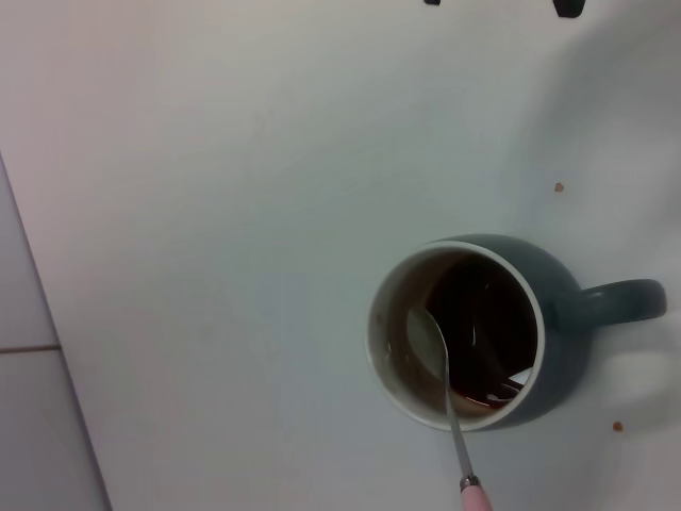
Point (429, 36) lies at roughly 37.5 cm from the camera.
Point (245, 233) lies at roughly 43.6 cm from the camera.
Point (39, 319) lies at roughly 52.6 cm from the camera.
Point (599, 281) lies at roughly 32.2 cm from the camera.
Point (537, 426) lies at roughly 33.4 cm from the camera.
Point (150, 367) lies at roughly 47.4 cm from the camera.
